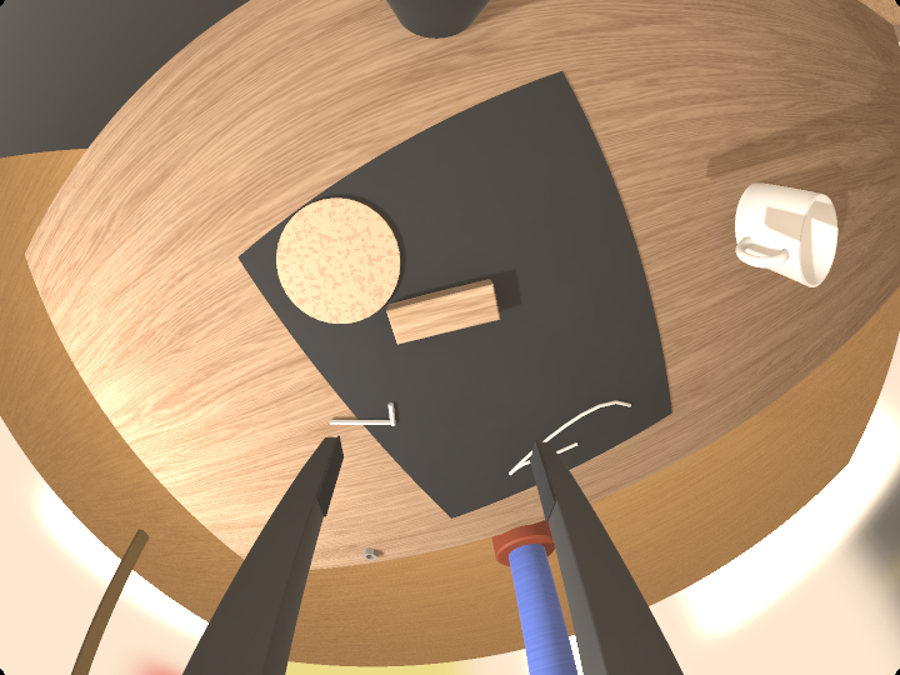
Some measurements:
- fingertips to the nut, full move in tool frame pls
(in cm) Reply in plain English.
- Approximately 10.6 centimetres to the left, 36.9 centimetres down and 15.7 centimetres forward.
- To center the mug near column 780, row 231 on the gripper's axis, what sideways and vertical motion is required, in cm? Reply in plain English.
- Adjust 30.3 centimetres to the right and 8.8 centimetres up.
- left or right of the jaws: the hex key
Reply in plain English.
- I'm going with left.
- How far is it, along the gripper's heading, from the fingertips to the mug near column 780, row 231, in cm? Reply in plain English.
- 12.6 centimetres in the pointing direction.
- Operator check: the coaster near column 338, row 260 left or right of TCP? Reply in plain English.
- My answer: left.
- Where does the spot at pixel column 459, row 526 sit, left or right, with respect to the gripper? Reply in plain English.
- Going by the photo, right.
